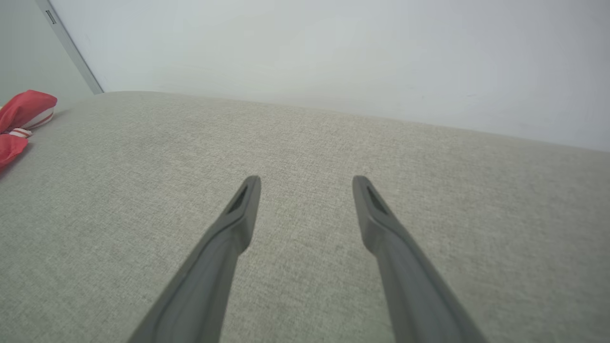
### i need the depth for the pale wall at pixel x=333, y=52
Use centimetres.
Roughly 40.3 centimetres.

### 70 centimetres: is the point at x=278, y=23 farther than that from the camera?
Nope

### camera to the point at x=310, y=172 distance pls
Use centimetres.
20.9 centimetres.

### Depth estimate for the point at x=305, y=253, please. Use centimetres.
Close to 14.9 centimetres.

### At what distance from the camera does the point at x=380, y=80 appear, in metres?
Estimated at 0.401 metres.

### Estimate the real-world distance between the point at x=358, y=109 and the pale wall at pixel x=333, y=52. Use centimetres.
Somewhere around 11.2 centimetres.

